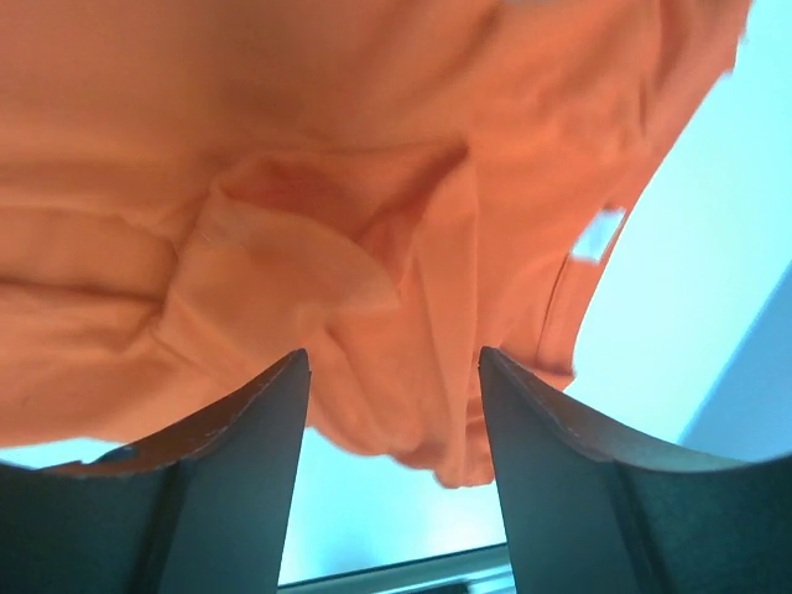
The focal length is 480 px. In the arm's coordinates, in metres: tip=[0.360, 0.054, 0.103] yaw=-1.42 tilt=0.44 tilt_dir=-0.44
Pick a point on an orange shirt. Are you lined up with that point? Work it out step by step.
Orange shirt: pixel (243, 182)
Going straight down, the gripper lands at: (359, 280)
Error right in the picture ≈ -0.040 m
Error up in the picture ≈ 0.038 m
Picture right, in the arm's axes = (cos(yaw), sin(yaw)) = (cos(-1.42), sin(-1.42)) = (0.150, -0.989)
Picture up, in the arm's axes = (-sin(yaw), cos(yaw)) = (0.989, 0.150)
Move = error right · picture right + error up · picture up = -0.040 · (0.150, -0.989) + 0.038 · (0.989, 0.150) = (0.032, 0.045) m
New position = tip + move = (0.360, 0.054) + (0.032, 0.045) = (0.392, 0.099) m
Distance to move = √(0.032² + 0.045²) = 0.055 m
Lined up (within 0.02 m)? 0.055 ≥ 0.02, so no
